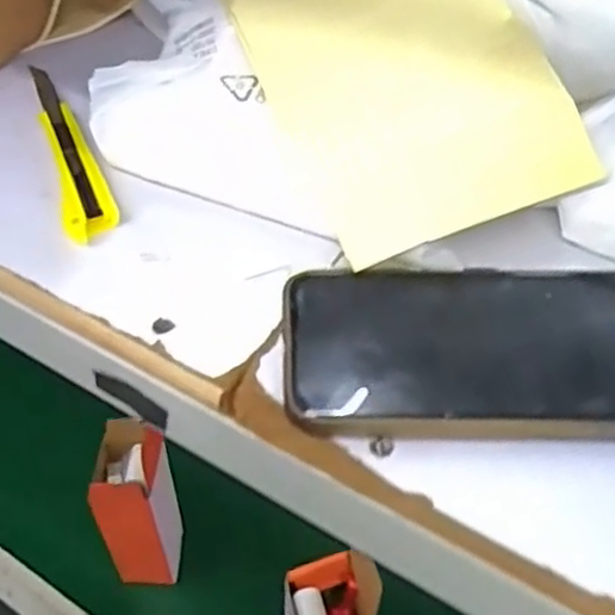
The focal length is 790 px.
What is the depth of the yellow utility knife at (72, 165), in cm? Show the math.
Edges: (40, 68), (80, 244)
Real span across the line of sight: about 9.3 cm
Span in the image = sqrt((80 - 40)^2 + (244 - 68)^2) = 180 px
Depth = focal length * real span / span in the image = 790 * 9.3 / 180 = 40.8 cm
